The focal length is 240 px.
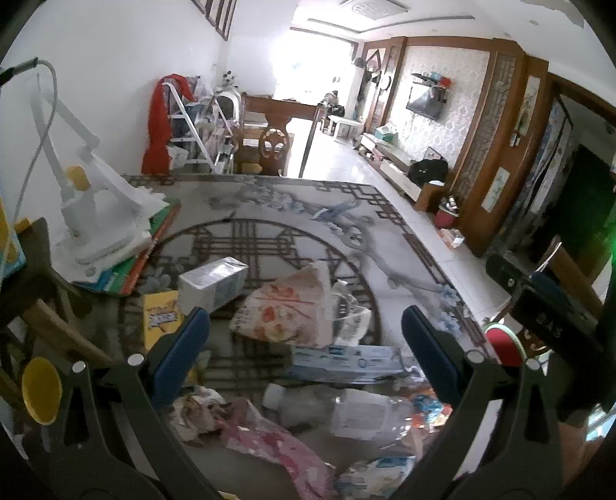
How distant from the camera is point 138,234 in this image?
1.137 ft

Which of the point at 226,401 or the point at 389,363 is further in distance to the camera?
the point at 389,363

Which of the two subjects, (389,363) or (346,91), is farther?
(346,91)

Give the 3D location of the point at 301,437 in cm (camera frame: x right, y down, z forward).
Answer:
(-0.6, 23.0, 20.8)

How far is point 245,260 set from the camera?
1.370 feet

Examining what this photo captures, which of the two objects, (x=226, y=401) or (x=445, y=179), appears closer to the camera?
(x=226, y=401)

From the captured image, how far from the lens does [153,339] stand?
0.227 meters

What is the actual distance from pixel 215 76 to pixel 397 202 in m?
2.584

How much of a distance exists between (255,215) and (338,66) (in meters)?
5.246

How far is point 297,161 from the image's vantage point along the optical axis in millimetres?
2932

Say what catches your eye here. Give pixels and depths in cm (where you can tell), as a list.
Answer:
- yellow cup (41, 390)
- patterned glass table (276, 216)
- silver carton (213, 282): 27.3 cm
- yellow packet (159, 317): 25.2 cm
- clear plastic bottle (346, 411)
- pink wrapper (276, 443): 17.3 cm

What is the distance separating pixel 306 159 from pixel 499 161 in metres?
2.015

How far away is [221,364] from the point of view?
26.3 centimetres

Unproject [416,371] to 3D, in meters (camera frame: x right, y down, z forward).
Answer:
(0.140, 0.165, 0.245)

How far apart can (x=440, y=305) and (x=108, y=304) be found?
2.007ft

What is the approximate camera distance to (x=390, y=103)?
3.396 m

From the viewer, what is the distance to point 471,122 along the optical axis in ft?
6.238

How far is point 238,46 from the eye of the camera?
2.367m
